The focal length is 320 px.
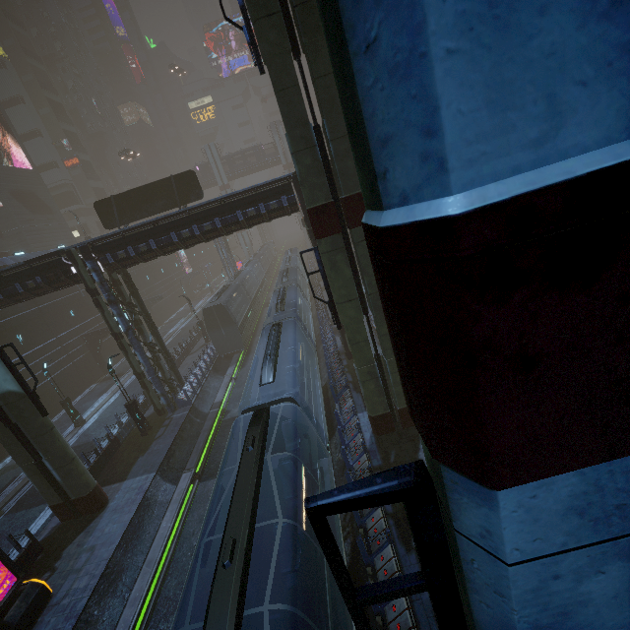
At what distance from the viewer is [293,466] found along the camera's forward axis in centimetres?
860

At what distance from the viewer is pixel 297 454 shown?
33.2 feet

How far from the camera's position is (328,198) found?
10773mm

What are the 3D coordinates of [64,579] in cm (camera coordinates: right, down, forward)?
(-976, 1029, 1227)

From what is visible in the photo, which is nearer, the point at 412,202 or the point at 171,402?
the point at 412,202

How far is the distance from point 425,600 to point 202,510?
10.5 m

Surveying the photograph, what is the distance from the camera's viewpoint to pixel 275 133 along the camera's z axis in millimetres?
63562

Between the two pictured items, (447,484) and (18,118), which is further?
(18,118)

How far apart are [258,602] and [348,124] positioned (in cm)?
886

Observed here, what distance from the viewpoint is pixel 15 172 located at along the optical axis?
4478 centimetres

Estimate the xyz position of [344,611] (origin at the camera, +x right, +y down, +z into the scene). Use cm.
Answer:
(64, 653, 693)

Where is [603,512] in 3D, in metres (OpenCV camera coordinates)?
(1.25, 0.86, 1.37)

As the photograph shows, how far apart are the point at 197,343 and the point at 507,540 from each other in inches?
1444

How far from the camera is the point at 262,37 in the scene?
9250mm

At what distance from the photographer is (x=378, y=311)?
12.2m

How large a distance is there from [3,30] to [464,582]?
101 m

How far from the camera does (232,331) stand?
28.4 metres

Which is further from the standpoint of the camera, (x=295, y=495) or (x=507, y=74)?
(x=295, y=495)

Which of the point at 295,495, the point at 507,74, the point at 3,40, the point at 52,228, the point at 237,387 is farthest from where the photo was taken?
the point at 3,40

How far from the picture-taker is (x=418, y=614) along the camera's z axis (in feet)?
26.7

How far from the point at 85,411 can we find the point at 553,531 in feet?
110

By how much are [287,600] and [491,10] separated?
27.1 ft

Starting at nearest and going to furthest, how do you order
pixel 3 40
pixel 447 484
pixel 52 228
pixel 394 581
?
1. pixel 447 484
2. pixel 394 581
3. pixel 52 228
4. pixel 3 40
